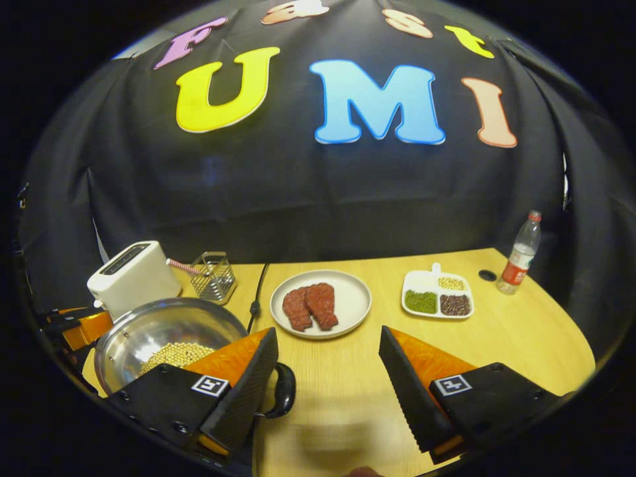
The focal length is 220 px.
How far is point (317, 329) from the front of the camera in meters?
0.356

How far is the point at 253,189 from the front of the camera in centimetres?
55.5

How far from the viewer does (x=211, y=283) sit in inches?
16.85

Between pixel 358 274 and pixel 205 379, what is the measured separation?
0.484 meters

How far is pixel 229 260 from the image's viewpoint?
0.647 meters

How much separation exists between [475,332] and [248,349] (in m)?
0.396

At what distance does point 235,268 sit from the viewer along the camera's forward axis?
0.579 meters

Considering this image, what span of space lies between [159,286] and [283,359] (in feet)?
1.090

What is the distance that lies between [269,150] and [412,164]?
37.8 centimetres

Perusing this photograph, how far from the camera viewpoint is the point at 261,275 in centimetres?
51.9

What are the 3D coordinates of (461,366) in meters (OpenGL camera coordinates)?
(0.072, -0.074, -0.071)

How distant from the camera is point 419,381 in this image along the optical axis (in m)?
0.067

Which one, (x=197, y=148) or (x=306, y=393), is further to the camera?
(x=197, y=148)

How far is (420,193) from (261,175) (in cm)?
43.6

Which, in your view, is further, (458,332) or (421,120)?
(421,120)

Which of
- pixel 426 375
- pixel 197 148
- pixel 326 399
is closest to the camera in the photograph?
pixel 426 375

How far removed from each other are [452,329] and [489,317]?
0.336ft

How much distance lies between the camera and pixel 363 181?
1.731ft

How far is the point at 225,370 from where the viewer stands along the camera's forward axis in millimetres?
82

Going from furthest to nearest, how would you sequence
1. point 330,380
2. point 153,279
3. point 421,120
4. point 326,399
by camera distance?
point 421,120 → point 153,279 → point 330,380 → point 326,399

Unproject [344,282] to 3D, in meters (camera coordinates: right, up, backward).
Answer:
(0.061, -0.115, -0.476)

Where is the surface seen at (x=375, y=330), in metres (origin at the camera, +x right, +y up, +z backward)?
(0.104, -0.191, -0.343)

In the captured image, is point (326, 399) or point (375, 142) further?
point (375, 142)
